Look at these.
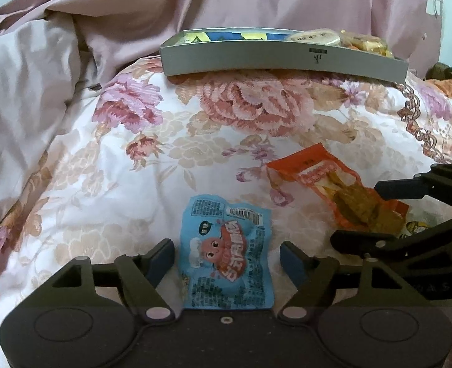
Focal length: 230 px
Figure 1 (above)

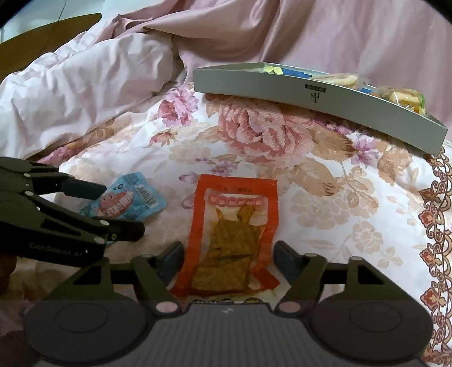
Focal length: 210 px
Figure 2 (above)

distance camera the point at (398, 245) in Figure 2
14.5 cm
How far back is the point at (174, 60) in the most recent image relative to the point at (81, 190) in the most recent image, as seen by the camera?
24.1 cm
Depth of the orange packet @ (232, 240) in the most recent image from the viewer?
14.2 cm
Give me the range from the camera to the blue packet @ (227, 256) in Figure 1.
13.5 cm
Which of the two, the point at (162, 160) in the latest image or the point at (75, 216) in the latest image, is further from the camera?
the point at (162, 160) in the latest image
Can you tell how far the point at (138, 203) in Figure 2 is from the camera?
18.8 cm
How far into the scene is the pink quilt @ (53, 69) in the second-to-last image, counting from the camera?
22.3 cm
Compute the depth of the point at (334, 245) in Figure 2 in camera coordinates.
15.7 cm
